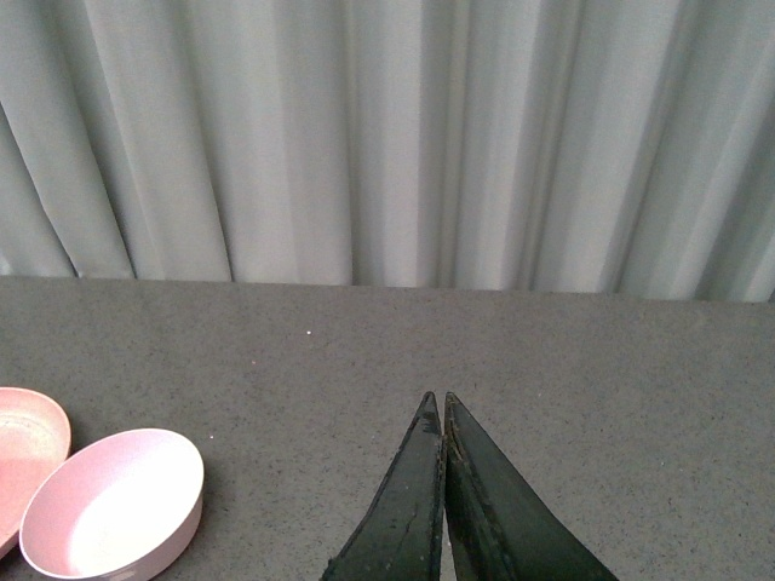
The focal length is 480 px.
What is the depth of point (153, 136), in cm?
57.0
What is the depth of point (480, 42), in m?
0.549
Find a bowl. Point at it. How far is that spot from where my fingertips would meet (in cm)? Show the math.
Where the fingertips would meet: at (426, 404), depth ~ 10.0 cm
Bowl: at (116, 513), depth ~ 37.9 cm
Ahead = object depth - fingertip depth = 37.9 - 10.0 = 27.9 cm
Right of the fingertips ~ -22.3 cm
Down from the fingertips ~ 15.0 cm
Total distance = sqrt(ahead**2 + right**2 + down**2) = sqrt(27.9**2 + (-22.3)**2 + 15.0**2) = 38.7 cm
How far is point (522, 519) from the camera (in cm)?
6.6
